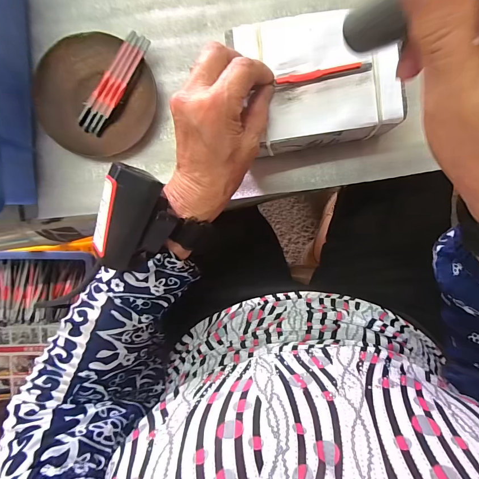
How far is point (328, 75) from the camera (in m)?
0.258
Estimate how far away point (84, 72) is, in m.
0.305
